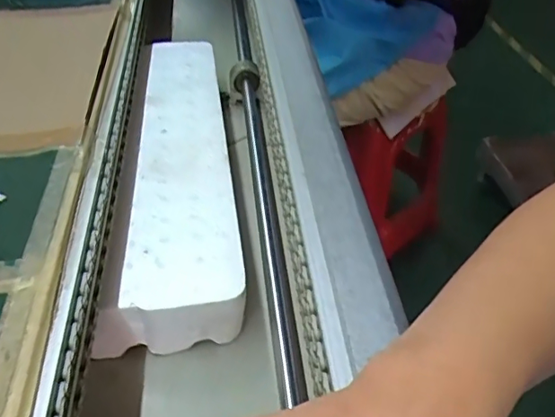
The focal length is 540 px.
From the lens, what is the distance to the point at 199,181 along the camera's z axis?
1.591 ft

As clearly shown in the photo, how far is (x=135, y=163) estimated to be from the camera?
50.6 centimetres

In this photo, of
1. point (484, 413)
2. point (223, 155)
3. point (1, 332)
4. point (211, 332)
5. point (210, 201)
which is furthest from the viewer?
point (223, 155)

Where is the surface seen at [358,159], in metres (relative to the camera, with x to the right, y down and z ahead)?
(0.183, -0.110, 1.221)

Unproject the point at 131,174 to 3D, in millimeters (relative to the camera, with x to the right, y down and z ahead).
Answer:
(-132, -31, 492)

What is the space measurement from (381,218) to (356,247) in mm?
1063

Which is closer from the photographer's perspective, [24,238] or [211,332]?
[24,238]

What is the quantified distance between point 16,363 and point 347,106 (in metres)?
0.78

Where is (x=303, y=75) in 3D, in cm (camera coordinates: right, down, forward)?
(2.4, -12.6, 51.1)

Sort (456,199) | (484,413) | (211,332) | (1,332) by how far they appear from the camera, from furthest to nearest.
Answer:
(456,199) > (211,332) > (1,332) > (484,413)

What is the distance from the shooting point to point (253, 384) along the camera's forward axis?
0.42m

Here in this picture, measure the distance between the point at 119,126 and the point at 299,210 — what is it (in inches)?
8.05

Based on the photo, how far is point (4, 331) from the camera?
0.29 m

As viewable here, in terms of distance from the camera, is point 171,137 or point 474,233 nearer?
point 171,137

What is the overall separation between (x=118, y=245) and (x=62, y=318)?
0.375ft

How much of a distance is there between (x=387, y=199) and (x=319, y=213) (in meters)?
1.04

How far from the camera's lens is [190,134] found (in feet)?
1.79

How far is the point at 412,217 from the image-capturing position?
1.46 meters

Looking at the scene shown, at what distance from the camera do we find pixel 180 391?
1.345 ft

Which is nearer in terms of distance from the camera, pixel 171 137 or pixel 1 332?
pixel 1 332

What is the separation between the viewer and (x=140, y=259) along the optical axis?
0.41 m

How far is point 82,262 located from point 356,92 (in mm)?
721

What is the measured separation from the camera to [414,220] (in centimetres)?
144.5
